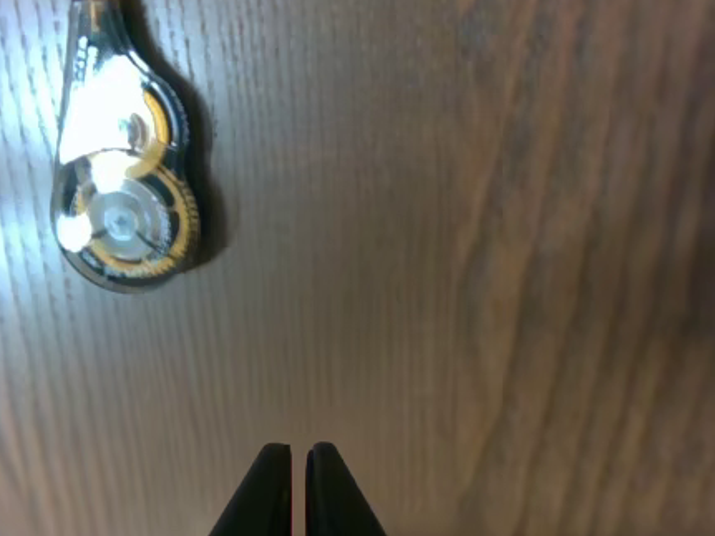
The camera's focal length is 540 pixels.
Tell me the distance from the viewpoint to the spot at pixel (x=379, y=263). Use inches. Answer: About 7.0 inches
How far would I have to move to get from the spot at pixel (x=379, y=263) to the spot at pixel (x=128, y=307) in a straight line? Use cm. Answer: About 9.0 centimetres
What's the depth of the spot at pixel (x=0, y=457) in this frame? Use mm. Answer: About 207 millimetres
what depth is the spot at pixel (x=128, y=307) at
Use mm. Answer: About 185 millimetres
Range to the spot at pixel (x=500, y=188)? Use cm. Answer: About 16.9 centimetres
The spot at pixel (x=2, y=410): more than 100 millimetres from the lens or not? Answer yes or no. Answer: Yes
